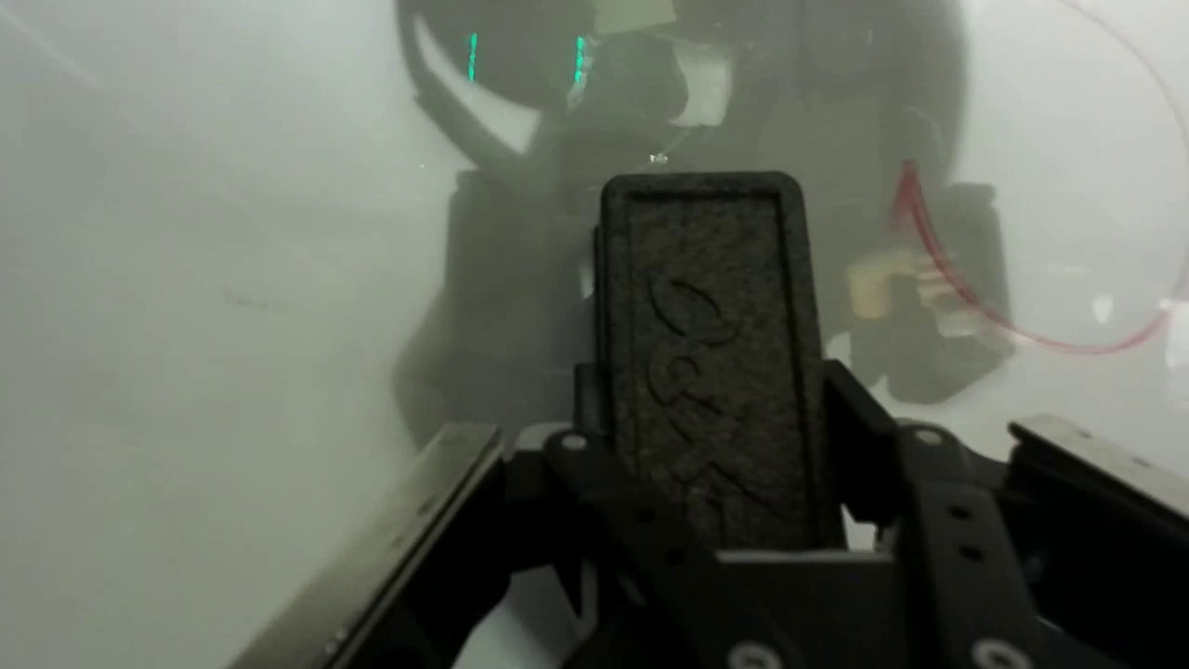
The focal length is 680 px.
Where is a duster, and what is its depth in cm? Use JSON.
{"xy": [716, 306], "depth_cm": 15.7}
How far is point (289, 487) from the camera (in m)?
0.179
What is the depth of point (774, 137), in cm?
20.7
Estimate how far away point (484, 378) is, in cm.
18.9
